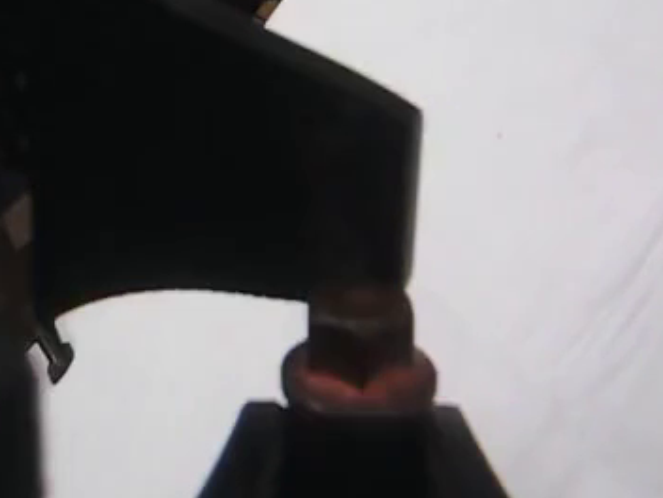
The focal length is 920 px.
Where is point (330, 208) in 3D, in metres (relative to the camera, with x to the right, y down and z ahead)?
(0.000, -0.006, 0.136)

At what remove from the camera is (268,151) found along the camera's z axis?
0.451 ft

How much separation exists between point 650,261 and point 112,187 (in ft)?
0.822

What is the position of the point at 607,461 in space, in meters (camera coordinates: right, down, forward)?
(0.094, 0.072, 0.321)

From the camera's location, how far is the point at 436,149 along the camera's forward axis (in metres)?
0.451

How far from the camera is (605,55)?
1.360 ft

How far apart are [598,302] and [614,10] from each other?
15.2 cm

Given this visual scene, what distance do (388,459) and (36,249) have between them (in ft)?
0.277

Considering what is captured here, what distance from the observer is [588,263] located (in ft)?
1.196

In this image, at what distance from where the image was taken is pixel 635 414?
323 mm

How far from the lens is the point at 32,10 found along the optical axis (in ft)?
0.487

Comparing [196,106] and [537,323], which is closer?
[196,106]

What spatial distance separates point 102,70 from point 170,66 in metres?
0.013

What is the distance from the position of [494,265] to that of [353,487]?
29.5 cm

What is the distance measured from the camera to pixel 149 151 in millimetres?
147

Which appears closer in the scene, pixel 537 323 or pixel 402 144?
pixel 402 144

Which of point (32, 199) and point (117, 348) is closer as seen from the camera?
point (32, 199)

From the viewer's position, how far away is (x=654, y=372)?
0.326 metres

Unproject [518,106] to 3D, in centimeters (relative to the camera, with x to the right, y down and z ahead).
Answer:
(8.8, -6.6, 43.1)

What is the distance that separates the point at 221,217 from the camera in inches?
5.71

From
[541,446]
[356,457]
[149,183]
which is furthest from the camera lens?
[541,446]

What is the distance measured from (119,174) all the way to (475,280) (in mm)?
263

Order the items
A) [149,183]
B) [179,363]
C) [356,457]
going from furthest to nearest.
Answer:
[179,363]
[149,183]
[356,457]
